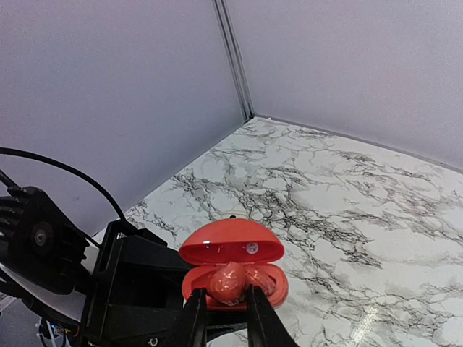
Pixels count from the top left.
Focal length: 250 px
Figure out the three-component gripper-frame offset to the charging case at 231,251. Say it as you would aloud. right zero centimetres, up one centimetre and forward two centimetres
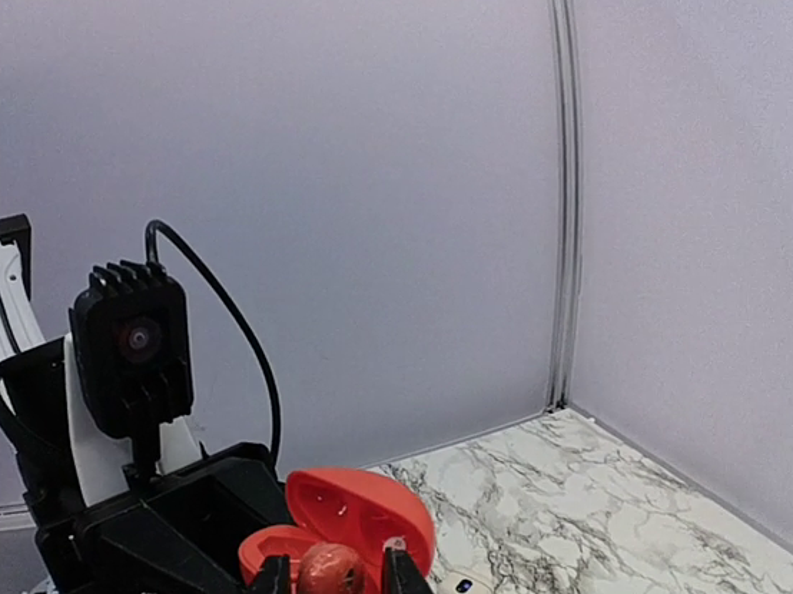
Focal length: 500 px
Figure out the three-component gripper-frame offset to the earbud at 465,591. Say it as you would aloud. right thirteen centimetres, down thirty-five centimetres and forward twenty-one centimetres
